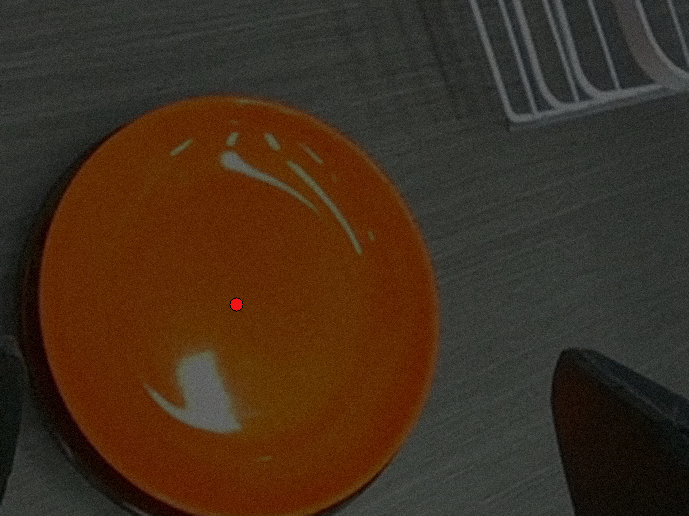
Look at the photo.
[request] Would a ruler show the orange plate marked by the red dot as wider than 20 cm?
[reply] no
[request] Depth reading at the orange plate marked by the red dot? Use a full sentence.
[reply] The distance from the camera to the orange plate marked by the red dot comes out to 32.2 cm.
